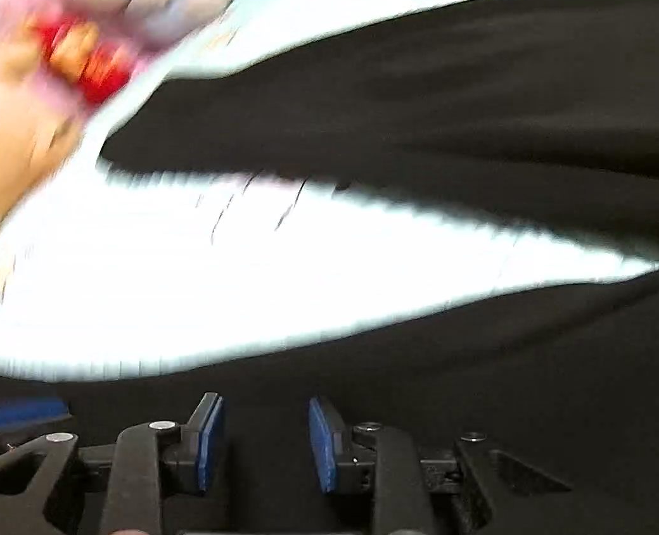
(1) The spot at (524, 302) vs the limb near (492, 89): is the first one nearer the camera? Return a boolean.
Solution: True
